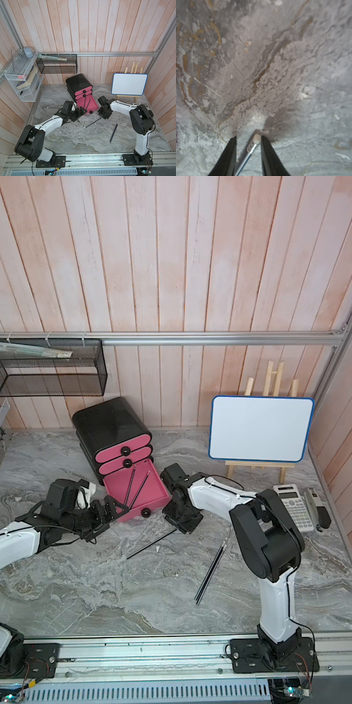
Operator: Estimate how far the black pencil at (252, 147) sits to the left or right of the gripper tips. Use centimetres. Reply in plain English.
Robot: Around 0.2 cm right.
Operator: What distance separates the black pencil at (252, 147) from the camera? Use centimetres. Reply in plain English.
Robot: Roughly 9.9 cm from the viewpoint.
